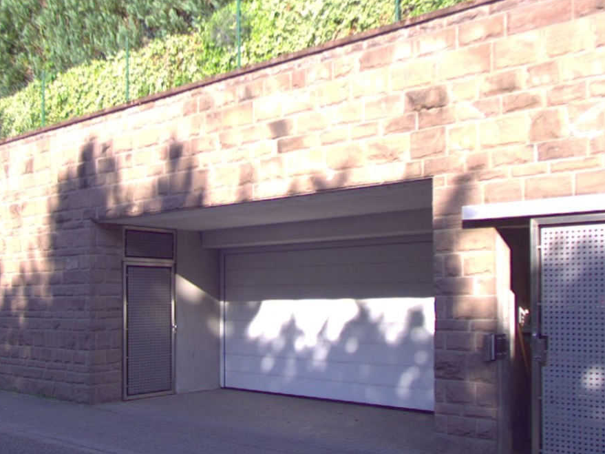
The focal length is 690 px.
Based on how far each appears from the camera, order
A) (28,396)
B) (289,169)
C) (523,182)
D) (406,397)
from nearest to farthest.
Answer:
(523,182) < (289,169) < (406,397) < (28,396)

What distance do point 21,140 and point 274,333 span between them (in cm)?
480

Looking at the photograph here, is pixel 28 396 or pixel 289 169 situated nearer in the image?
pixel 289 169

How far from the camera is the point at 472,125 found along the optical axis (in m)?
6.01

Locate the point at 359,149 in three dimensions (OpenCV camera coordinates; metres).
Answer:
(0.52, -0.71, 6.68)

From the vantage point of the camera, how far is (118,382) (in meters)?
9.29

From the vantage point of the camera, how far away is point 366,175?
21.8ft

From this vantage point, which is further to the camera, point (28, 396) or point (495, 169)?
point (28, 396)

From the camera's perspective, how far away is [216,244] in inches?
415

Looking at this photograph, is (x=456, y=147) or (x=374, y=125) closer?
(x=456, y=147)

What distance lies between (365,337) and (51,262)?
181 inches

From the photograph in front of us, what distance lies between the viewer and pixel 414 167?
632cm

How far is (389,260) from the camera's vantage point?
361 inches

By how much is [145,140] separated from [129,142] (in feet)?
1.16

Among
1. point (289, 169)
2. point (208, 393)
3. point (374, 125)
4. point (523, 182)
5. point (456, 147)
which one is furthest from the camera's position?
point (208, 393)

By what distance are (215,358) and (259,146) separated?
4.59 meters

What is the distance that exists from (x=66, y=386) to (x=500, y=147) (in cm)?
656

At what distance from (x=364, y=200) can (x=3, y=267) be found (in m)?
5.96

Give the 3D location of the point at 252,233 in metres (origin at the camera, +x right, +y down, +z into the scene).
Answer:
(-0.75, 0.09, 10.10)

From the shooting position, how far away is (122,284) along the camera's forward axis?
31.3 feet

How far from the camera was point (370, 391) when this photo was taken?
918 cm

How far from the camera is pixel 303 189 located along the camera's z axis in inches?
279

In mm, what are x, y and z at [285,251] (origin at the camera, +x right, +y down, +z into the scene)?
(-254, 359, 10247)
